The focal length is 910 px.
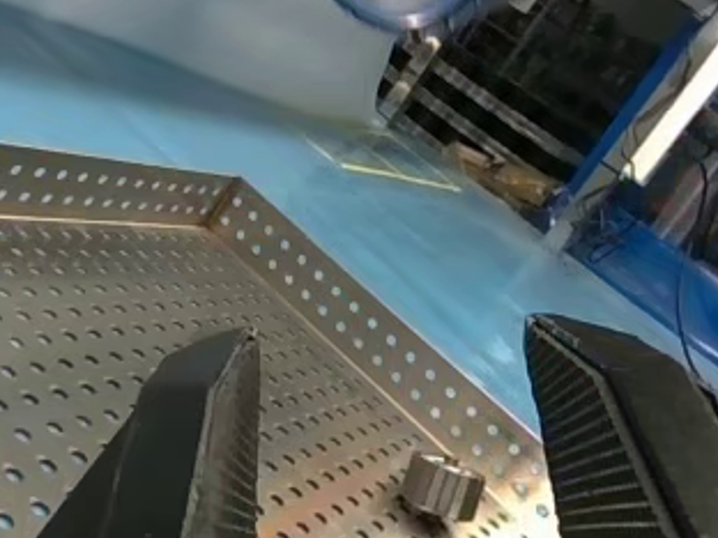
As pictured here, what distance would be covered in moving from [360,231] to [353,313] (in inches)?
11.22

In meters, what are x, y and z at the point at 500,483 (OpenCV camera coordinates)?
(0.070, 0.107, 0.464)

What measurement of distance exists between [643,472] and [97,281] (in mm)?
355

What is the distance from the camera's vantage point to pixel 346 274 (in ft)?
1.620

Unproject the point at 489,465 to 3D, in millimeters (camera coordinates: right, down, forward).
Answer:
(65, 99, 466)

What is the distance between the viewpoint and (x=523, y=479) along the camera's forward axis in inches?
18.37

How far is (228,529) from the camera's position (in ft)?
0.256

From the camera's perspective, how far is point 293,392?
1.387 ft

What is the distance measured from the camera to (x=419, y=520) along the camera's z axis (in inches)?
15.49

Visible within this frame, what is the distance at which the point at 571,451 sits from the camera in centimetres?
8.8

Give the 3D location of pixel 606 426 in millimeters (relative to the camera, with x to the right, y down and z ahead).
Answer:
(21, 13, 78)

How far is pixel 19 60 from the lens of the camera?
606mm

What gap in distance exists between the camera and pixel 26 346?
32.7 cm

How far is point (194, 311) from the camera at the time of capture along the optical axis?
1.403 feet

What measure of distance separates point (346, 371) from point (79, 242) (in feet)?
0.500
